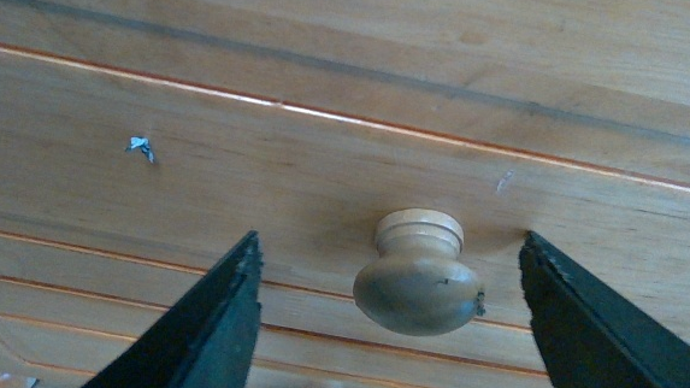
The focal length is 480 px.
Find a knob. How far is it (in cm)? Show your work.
Position in the image: (419, 278)
Endpoints: (419, 209), (419, 335)
Size in pixels = 335 - 209 = 126 px
Real size ≈ 2.5 cm
Depth = focal length · real size / size in pixels = 480 · 2.5 / 126 = 9.5 cm
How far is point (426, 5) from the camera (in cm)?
6.4
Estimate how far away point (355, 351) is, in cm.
16.6
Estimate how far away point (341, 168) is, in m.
0.091
